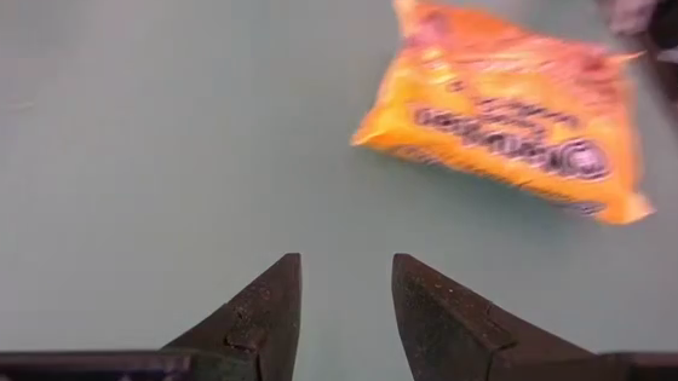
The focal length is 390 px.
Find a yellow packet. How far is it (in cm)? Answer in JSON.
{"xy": [504, 97], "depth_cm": 19.8}
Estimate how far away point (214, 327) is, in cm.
6.5
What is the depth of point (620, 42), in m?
0.30
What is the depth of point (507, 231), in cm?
19.6
